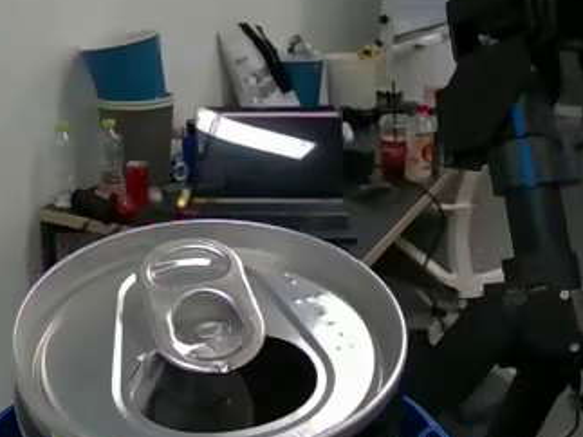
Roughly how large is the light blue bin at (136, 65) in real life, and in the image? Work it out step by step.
Real span ≈ 17.4 cm
Edge pixels: (91, 73), (161, 64)
Span in the image = √((161 - 91)² + (73 - 64)²) = 71 px
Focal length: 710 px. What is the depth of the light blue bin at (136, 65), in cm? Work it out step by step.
Distance = focal length · real span / span in the image = 710 · 17.4 / 71 = 174.0 cm
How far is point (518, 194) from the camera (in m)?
0.395
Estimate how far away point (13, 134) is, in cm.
161.7
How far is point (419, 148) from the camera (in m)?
1.886
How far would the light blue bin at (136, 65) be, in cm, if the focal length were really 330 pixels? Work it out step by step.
Distance = focal length · real span / span in the image = 330 · 17.4 / 71 = 80.9 cm
